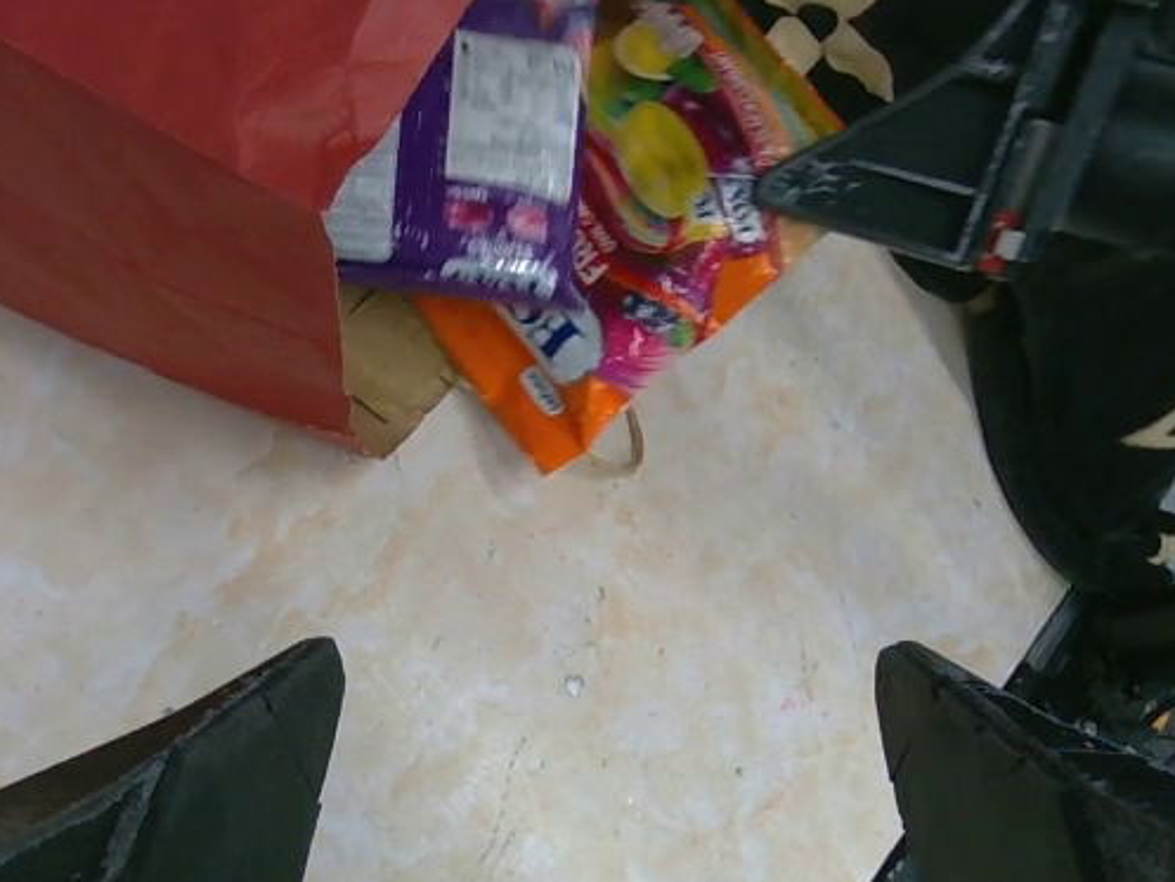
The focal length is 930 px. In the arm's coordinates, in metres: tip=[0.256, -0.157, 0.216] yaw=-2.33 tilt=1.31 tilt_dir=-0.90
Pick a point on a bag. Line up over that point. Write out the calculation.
Bag: at (114, 154)
Where the gripper would land: (332, 809)
Error right in the image ≈ -0.093 m
Error up in the image ≈ 0.108 m
Image right, in the arm's axes = (cos(yaw), sin(yaw)) = (cos(-2.33), sin(-2.33)) = (-0.688, -0.725)
Image up, in the arm's axes = (-sin(yaw), cos(yaw)) = (0.725, -0.688)
Move = error right * image right + error up * image up = -0.093 * (-0.688, -0.725) + 0.108 * (0.725, -0.688) = (0.142, -0.007) m
New position = tip + move = (0.256, -0.157) + (0.142, -0.007) = (0.398, -0.164) m
Distance to move = sqrt(0.142^2 + (-0.007)^2) = 0.142 m
Lined up to begin with (within 0.02 m)? 0.142 >= 0.02, so no
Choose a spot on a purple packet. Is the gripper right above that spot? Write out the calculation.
Purple packet: at (457, 204)
Where the gripper would land: (332, 809)
Error right in the image ≈ 0.006 m
Error up in the image ≈ 0.212 m
Image right, in the arm's axes = (cos(yaw), sin(yaw)) = (cos(-2.33), sin(-2.33)) = (-0.688, -0.725)
Image up, in the arm's axes = (-sin(yaw), cos(yaw)) = (0.725, -0.688)
Move = error right * image right + error up * image up = 0.006 * (-0.688, -0.725) + 0.212 * (0.725, -0.688) = (0.150, -0.150) m
New position = tip + move = (0.256, -0.157) + (0.150, -0.150) = (0.406, -0.307) m
Distance to move = sqrt(0.150^2 + (-0.150)^2) = 0.212 m
Lined up (within 0.02 m)? 0.212 >= 0.02, so no
